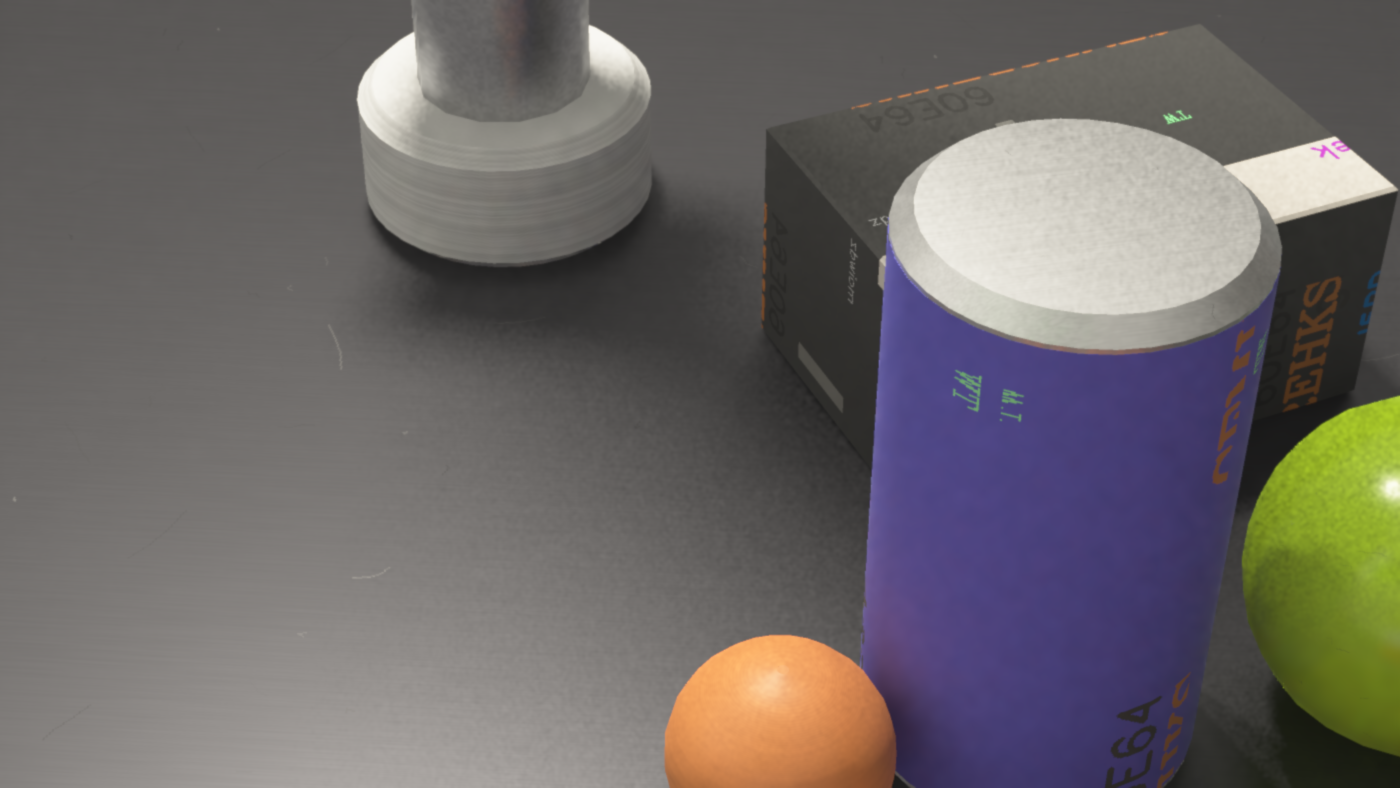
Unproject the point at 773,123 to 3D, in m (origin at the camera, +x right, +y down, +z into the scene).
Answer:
(0.020, -0.073, 0.658)

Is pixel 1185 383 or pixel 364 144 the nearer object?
pixel 1185 383

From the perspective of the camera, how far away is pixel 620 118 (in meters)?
0.597

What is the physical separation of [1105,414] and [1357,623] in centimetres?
8.2

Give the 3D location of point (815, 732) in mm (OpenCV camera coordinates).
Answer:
(20, 60, 430)

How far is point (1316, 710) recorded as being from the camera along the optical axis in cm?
46.3

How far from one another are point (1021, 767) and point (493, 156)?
0.702 feet

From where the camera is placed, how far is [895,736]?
0.463 m

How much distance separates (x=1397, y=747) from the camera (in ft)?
1.501

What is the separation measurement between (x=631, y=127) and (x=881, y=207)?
0.096 meters

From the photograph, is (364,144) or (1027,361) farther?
(364,144)

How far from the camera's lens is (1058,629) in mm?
426

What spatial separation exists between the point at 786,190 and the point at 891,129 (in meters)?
0.027

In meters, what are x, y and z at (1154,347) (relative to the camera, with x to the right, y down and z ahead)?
(0.072, -0.007, 0.388)

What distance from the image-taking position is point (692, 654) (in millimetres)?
500

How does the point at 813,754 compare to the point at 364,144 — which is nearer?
the point at 813,754

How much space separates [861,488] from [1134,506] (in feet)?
0.449

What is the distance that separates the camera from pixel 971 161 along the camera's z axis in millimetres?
422

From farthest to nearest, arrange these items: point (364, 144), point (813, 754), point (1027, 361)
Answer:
point (364, 144) → point (813, 754) → point (1027, 361)

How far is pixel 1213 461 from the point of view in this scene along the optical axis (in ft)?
1.353

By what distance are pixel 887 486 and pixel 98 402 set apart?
0.215 metres

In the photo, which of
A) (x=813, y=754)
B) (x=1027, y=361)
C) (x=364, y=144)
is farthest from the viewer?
(x=364, y=144)

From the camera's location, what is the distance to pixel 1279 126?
0.551m
